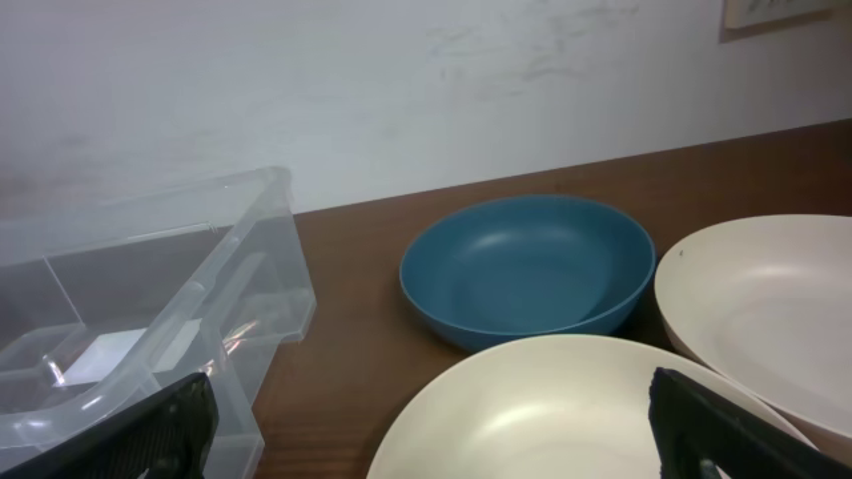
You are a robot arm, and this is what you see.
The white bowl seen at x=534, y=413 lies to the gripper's right.
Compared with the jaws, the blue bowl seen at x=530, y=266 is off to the right.
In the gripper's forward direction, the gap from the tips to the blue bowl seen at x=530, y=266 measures 11.5 inches.
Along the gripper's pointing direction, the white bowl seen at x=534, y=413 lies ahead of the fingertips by 5.0 inches.
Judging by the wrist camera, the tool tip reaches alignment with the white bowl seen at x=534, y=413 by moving down.
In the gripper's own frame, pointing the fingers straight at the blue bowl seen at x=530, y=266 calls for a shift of 4.0 inches right and 4.9 inches down.
